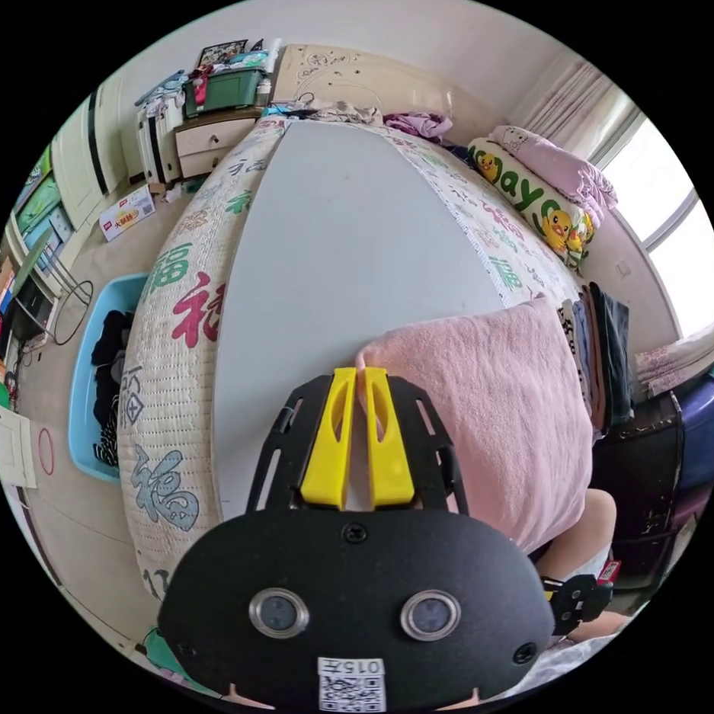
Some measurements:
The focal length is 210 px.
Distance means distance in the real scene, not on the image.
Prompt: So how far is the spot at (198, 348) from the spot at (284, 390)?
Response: 11.2 cm.

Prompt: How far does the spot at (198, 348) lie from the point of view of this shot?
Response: 19.5 cm.

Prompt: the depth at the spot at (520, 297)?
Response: 40.1 cm.

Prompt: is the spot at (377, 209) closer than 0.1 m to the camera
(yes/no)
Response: No.

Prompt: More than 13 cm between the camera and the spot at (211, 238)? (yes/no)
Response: Yes.

